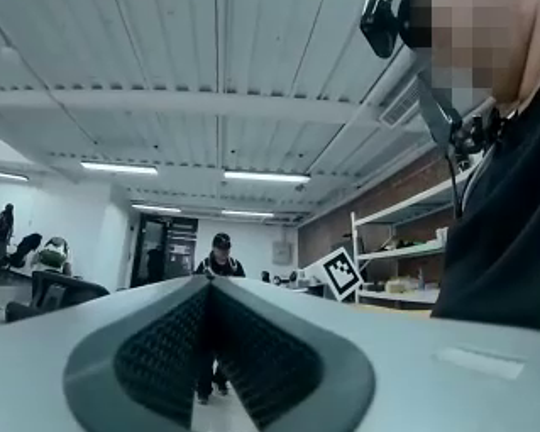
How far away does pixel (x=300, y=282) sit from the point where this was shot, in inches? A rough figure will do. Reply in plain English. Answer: From the viewpoint of this photo, pixel (x=300, y=282) is 18 inches away.
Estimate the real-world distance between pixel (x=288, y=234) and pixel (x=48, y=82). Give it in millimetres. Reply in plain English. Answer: A straight line from pixel (x=288, y=234) to pixel (x=48, y=82) would be 5450 millimetres long.
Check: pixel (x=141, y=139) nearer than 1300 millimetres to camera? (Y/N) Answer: N.
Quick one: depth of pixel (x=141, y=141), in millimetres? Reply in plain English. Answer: Along the camera's viewing axis, pixel (x=141, y=141) is 3262 millimetres out.
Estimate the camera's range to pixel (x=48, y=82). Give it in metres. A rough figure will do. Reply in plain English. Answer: The distance between the lens and pixel (x=48, y=82) is 1.80 metres.
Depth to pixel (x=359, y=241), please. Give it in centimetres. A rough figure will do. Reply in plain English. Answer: Pixel (x=359, y=241) lies at roughly 344 centimetres from the camera.
